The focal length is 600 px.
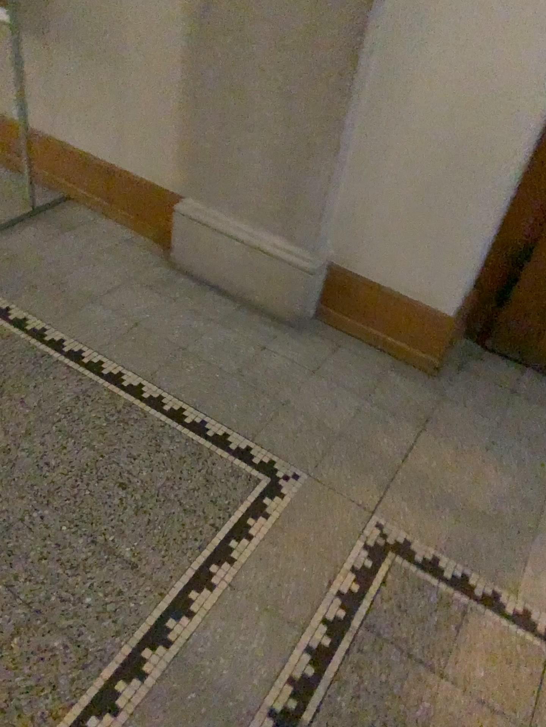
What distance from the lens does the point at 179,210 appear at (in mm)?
2279

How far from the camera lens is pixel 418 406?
6.61ft

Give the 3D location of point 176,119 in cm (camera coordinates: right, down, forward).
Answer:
(-35, -86, 219)

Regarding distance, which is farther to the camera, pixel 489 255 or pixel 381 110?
pixel 489 255

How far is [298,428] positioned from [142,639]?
76 cm

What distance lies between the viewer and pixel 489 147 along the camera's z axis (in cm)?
172

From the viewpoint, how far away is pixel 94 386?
183cm

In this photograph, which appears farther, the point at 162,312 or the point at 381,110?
the point at 162,312

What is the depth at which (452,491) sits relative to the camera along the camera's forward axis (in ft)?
5.73

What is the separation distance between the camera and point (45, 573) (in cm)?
136

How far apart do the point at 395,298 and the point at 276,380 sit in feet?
1.71

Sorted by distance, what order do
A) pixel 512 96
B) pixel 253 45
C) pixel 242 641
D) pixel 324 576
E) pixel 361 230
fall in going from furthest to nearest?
pixel 361 230 > pixel 253 45 > pixel 512 96 > pixel 324 576 > pixel 242 641

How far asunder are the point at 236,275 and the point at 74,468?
0.97m

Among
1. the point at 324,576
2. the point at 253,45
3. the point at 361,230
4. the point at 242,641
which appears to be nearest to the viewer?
the point at 242,641

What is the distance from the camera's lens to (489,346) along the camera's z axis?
2.29 metres

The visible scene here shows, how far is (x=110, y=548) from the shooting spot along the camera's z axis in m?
1.44

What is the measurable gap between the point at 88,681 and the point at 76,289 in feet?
4.53

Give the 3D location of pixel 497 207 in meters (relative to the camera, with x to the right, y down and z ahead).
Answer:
(0.74, -0.49, 1.97)

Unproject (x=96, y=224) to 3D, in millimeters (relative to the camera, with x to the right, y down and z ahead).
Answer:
(-749, -562, 2570)

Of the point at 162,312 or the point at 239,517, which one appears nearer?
the point at 239,517

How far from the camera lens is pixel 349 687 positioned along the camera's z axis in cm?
128

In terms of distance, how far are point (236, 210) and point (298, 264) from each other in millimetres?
298

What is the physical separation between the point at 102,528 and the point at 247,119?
1.32 m
